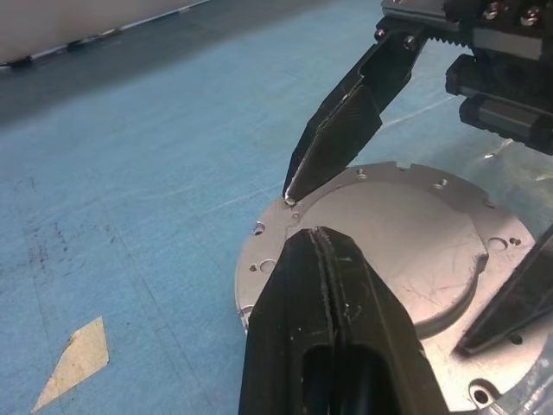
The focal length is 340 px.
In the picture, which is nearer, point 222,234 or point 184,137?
point 222,234

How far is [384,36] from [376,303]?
10.7 centimetres

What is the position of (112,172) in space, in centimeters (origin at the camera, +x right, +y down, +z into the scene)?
(-11.4, -2.6, 23.4)

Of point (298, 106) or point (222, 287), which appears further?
point (298, 106)

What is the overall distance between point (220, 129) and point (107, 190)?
3.50 inches

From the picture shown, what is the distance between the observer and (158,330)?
0.466 feet

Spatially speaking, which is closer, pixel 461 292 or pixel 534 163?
pixel 461 292

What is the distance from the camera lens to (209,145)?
0.238 m

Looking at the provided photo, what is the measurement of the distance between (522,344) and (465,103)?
8.9cm

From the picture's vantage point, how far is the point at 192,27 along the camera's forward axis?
1.494ft

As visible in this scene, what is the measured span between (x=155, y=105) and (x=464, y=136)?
0.243 metres

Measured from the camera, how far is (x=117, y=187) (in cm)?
22.0

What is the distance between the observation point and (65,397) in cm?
12.8

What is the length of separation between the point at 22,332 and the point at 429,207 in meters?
0.181

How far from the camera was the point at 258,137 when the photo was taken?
0.235m

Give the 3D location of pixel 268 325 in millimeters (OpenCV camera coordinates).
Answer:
(-2, 22, 64)

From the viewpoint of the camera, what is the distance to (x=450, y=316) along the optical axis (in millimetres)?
92

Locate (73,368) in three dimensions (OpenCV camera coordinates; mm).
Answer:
(-83, 64, 136)

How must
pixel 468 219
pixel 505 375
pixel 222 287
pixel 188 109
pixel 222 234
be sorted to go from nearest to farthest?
pixel 505 375
pixel 468 219
pixel 222 287
pixel 222 234
pixel 188 109

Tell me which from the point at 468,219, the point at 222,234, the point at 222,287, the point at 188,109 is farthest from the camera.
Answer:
the point at 188,109

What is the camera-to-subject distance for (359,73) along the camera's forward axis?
12.6 cm

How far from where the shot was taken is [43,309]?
0.159m

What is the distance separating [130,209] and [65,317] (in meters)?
0.069
